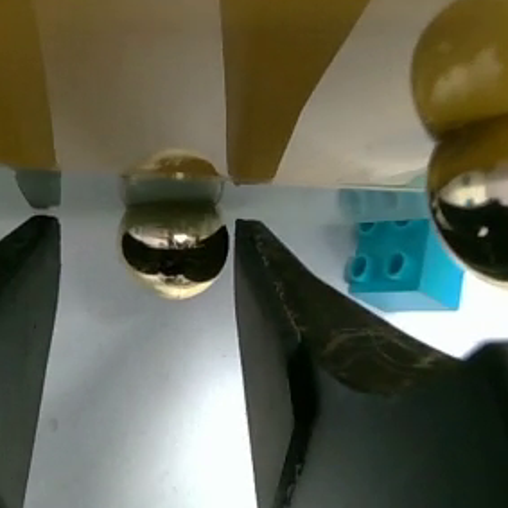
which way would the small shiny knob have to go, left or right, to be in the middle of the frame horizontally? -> right
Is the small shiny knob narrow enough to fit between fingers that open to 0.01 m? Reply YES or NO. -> NO
